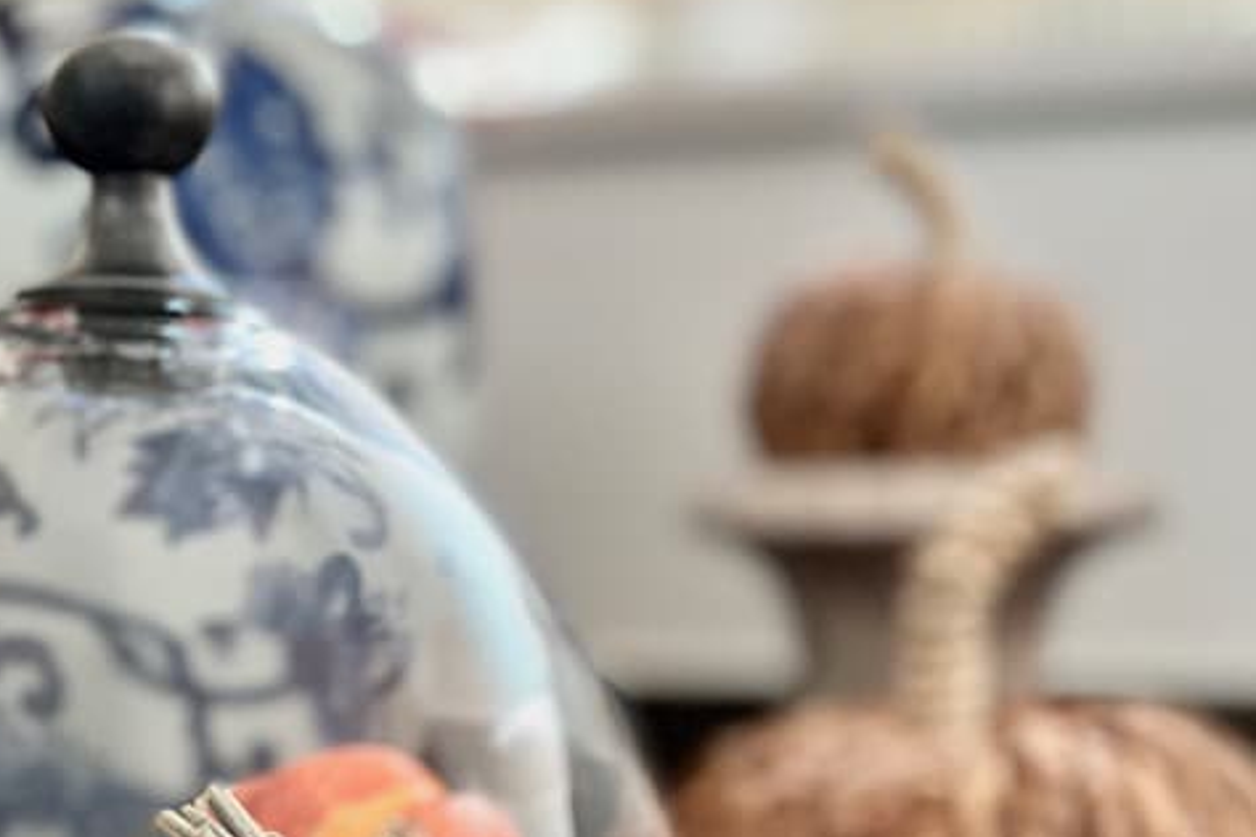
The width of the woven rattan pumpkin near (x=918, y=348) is 10 centimetres.
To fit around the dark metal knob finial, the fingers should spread 3 centimetres.
